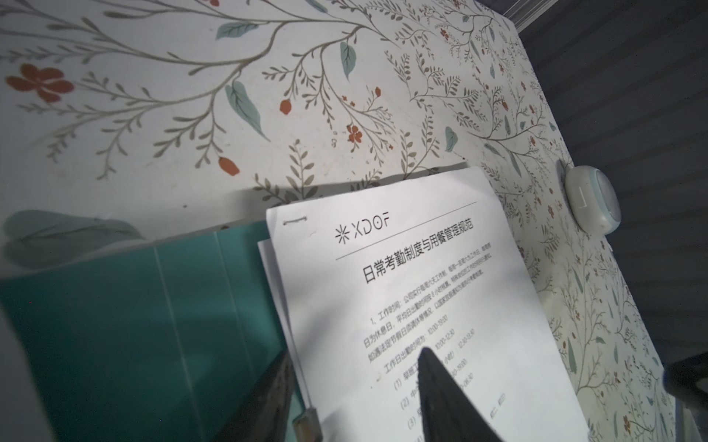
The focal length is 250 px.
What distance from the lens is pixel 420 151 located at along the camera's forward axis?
207 millimetres

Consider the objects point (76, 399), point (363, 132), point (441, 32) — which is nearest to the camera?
point (76, 399)

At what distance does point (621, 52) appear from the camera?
17.39 inches

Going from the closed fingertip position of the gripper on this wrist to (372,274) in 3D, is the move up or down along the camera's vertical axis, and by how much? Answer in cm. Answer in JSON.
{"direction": "up", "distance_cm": 2.2}

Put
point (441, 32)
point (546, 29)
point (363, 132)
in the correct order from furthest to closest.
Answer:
1. point (546, 29)
2. point (441, 32)
3. point (363, 132)

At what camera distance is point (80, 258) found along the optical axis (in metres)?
0.083

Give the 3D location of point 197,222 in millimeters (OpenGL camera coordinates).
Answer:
(-66, -1, -105)

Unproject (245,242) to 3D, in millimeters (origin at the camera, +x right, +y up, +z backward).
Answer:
(-49, -9, -112)

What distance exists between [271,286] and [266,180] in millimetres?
50

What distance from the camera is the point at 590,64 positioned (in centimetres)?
47.5

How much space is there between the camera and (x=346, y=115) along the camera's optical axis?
170 millimetres

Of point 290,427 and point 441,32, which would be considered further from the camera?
point 441,32

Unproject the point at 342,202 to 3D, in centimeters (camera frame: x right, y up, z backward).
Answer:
(-0.7, 0.9, -13.7)

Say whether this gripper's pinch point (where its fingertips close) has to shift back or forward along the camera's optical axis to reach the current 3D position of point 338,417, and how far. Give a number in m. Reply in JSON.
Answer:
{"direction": "forward", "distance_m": 0.019}

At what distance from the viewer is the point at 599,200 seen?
0.357m

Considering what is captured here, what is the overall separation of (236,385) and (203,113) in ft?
0.369

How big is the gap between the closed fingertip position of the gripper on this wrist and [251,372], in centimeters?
4.2

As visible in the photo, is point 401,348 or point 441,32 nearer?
point 401,348

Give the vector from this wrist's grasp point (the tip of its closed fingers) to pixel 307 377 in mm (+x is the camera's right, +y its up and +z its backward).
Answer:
(-20, -14, -16)

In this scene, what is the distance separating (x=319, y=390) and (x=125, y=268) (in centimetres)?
8.9

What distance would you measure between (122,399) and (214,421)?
3.0 cm

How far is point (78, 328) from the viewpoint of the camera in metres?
0.078

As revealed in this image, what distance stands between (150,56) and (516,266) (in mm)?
291

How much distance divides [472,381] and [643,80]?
59.9 cm

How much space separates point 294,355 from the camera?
0.108 metres

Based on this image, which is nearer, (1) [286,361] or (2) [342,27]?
(1) [286,361]

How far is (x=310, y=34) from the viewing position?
0.171 meters
